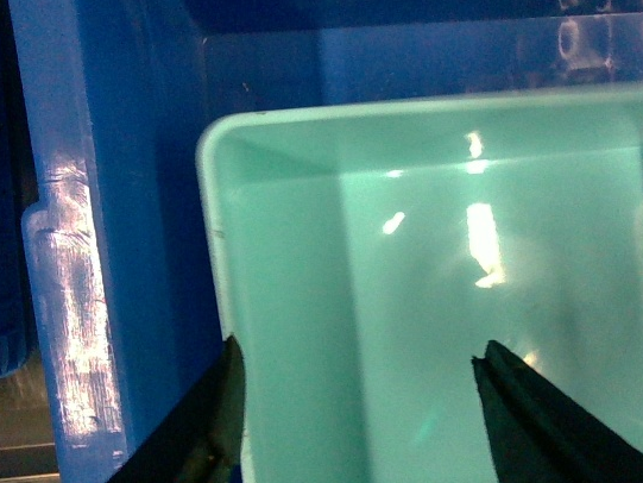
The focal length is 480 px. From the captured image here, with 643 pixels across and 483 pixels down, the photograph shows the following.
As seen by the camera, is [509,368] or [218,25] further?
[218,25]

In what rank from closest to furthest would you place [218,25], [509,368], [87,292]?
1. [509,368]
2. [87,292]
3. [218,25]

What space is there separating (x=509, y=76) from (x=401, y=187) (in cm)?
9.2

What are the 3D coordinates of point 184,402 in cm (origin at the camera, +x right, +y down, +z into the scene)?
(-2.3, 2.7, 8.0)

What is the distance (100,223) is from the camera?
0.145m

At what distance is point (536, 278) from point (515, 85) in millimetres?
116

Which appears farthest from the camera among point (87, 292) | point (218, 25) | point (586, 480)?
point (218, 25)

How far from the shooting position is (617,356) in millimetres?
298

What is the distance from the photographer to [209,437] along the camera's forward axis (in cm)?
7.4

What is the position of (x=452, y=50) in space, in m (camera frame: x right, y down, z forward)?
(0.077, -0.112, 0.287)

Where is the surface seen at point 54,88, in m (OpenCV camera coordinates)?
(-0.076, -0.043, 0.137)

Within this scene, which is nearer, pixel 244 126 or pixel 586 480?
pixel 586 480

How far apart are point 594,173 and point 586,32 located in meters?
0.084

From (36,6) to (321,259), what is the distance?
17.9 centimetres

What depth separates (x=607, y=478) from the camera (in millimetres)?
64

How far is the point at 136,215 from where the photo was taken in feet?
0.541

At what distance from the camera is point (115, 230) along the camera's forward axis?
152mm

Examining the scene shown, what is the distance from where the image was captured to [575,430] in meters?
0.074

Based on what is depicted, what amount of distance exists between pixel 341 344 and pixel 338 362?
11mm

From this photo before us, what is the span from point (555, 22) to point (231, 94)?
19.7 cm

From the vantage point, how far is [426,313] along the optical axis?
0.290 meters

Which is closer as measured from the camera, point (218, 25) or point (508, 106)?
point (508, 106)

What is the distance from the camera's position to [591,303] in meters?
0.296
